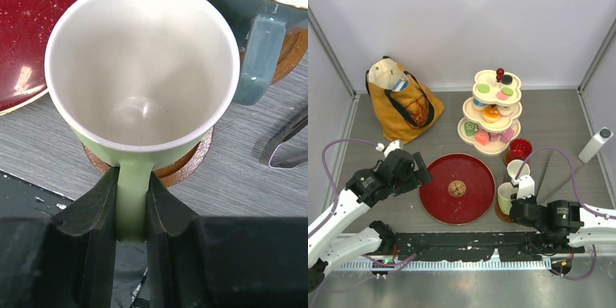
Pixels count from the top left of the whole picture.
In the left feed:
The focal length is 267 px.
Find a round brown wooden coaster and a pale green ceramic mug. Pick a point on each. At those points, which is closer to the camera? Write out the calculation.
Round brown wooden coaster: at (186, 165), depth: about 21.4 cm
Pale green ceramic mug: at (142, 84), depth: about 17.0 cm
Compare the depths: 17.0 < 21.4
Answer: pale green ceramic mug
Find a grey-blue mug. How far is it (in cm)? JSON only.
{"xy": [257, 43], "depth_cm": 11.1}
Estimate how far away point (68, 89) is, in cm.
12.2
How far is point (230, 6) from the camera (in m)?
0.121
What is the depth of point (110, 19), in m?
0.129
